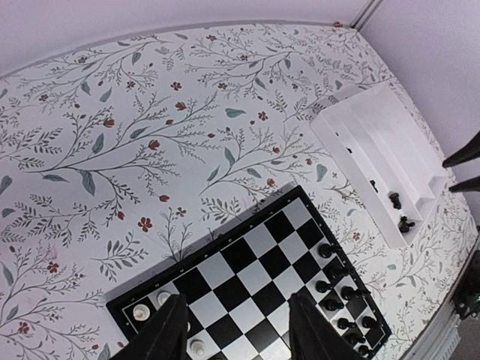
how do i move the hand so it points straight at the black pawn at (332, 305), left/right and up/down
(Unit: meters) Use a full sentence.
For the TCP to aim directly at the black pawn at (332, 305), the required in-plane correction is 0.119 m right and 0.181 m down.
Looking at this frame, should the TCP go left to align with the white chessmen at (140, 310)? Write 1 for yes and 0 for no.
1
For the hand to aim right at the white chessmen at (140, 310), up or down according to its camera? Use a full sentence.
To line up on the white chessmen at (140, 310), the camera view shows the gripper should go down.
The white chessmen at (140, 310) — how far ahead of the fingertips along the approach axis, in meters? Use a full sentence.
In the gripper's forward direction, the gap from the tips to the white chessmen at (140, 310) measures 0.082 m.
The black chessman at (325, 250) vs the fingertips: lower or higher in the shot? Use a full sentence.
The black chessman at (325, 250) is higher in the shot.
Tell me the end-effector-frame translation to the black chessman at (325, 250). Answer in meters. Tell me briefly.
You'd move 0.113 m right, 0.132 m down and 0.175 m forward.
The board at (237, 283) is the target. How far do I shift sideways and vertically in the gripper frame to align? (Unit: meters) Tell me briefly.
Shift 0.001 m left and 0.137 m down.
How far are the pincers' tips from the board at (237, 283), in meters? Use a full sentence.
From the end effector fingertips to the board it is 0.189 m.
